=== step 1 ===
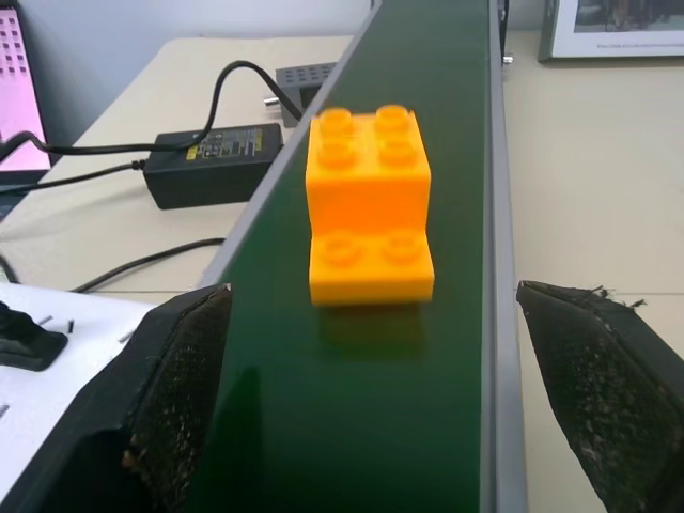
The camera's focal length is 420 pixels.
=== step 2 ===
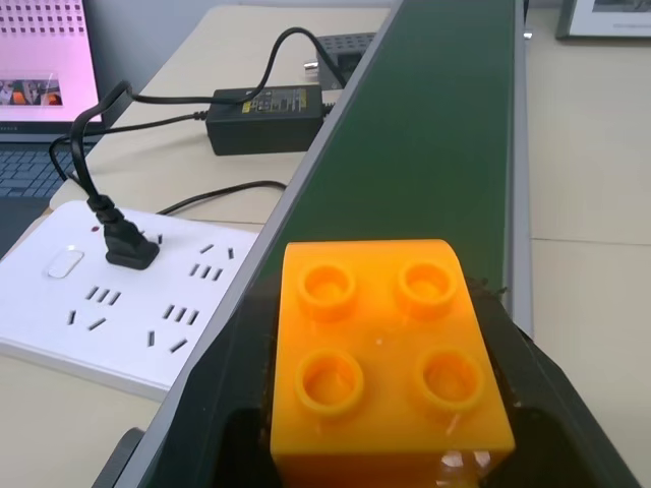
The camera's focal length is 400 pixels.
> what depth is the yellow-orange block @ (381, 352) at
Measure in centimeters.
6.2 centimeters.
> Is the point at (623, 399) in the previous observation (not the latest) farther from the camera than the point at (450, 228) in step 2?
No.
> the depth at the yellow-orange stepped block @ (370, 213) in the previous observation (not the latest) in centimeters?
12.0 centimeters.
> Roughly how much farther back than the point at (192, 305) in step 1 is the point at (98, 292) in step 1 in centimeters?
17.2 centimeters.
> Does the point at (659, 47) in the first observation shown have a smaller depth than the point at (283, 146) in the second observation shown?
No.
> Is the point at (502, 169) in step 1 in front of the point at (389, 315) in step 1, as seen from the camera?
No.
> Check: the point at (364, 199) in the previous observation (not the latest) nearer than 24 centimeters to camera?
Yes.
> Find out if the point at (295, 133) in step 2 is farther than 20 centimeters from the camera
Yes.
